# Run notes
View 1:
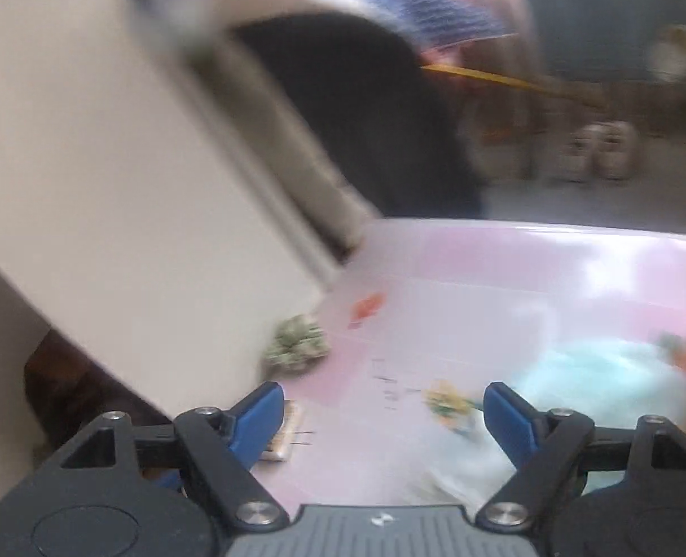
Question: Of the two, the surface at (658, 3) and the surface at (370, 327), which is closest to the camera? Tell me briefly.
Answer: Pretty sure it's the surface at (370, 327).

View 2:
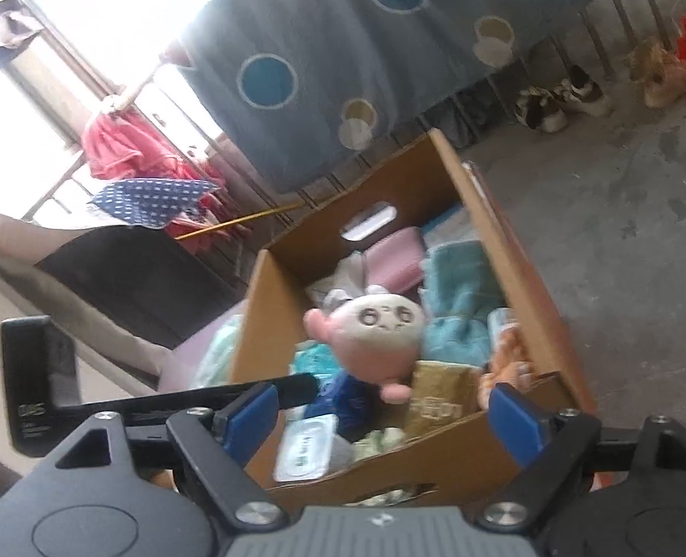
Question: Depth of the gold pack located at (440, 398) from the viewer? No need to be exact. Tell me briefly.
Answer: 307 mm.

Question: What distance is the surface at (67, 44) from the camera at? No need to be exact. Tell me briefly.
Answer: Roughly 1513 mm from the viewpoint.

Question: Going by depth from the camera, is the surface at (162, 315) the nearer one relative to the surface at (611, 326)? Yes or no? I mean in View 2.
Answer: no

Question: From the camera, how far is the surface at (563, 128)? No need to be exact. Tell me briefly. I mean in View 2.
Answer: Estimated at 1275 mm.

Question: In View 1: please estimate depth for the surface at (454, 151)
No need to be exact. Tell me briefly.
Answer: Looks like 869 mm.

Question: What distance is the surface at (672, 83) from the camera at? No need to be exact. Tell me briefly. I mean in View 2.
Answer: Maybe 985 mm.

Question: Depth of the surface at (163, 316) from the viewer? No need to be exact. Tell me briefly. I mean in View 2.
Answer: 1073 mm or so.

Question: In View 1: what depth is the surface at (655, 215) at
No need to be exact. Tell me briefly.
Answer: I'd say 938 mm.

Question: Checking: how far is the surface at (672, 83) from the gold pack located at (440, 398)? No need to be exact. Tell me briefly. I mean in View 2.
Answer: 1454 mm

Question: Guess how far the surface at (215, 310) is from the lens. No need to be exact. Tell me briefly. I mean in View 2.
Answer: 1233 mm from the camera.

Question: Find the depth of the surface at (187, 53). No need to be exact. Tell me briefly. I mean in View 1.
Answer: It's 425 mm away.

